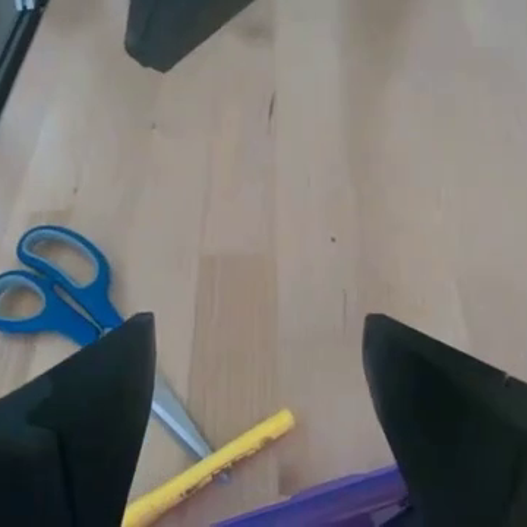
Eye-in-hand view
<question>If I'm the end effector, what's the offset to the yellow pencil located at (x=151, y=505) from my fingertips? Tell me briefly.</question>
<answer>The yellow pencil located at (x=151, y=505) is 4.2 cm left, 11.5 cm down and 6.1 cm forward.</answer>
